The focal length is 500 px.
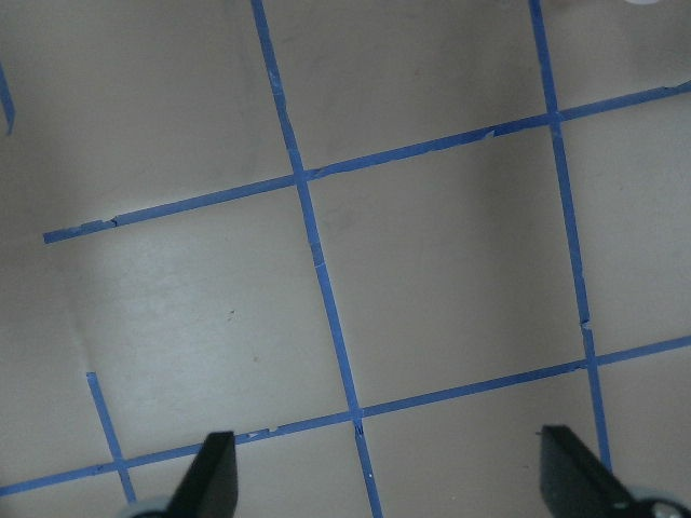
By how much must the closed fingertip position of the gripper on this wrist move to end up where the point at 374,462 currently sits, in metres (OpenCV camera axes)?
(0.015, 0.150, 0.351)

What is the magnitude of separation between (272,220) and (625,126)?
0.335 meters

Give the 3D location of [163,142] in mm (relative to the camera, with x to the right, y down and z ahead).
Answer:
(-169, -106, 460)

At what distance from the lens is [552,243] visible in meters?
0.475

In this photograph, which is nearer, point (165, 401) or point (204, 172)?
point (204, 172)

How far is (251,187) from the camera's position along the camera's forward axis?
46.6cm

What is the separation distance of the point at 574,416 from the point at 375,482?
213 mm

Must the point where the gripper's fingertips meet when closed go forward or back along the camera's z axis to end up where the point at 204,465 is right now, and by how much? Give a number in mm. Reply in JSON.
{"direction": "back", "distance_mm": 36}

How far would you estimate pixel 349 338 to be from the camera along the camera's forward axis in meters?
0.490

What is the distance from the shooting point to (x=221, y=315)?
0.486m

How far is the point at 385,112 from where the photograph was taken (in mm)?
455

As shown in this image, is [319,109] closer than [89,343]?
Yes

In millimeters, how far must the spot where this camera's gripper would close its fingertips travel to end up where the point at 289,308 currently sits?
332

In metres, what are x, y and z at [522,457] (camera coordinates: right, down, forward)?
(0.177, 0.201, 0.510)

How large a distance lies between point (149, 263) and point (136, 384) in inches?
4.86

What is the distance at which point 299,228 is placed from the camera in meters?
0.472

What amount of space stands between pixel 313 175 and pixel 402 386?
224 millimetres

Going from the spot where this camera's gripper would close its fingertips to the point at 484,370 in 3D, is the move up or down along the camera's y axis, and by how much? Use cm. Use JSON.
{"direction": "down", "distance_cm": 5.3}

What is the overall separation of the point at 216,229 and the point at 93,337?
163mm

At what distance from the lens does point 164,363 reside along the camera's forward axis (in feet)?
1.620

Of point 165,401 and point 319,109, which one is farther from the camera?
point 165,401

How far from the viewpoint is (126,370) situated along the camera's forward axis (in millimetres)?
495

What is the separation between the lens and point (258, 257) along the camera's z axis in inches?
18.77

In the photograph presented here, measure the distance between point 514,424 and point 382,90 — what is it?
1.150 feet

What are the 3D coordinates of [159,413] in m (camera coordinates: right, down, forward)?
(-0.189, 0.155, 0.502)
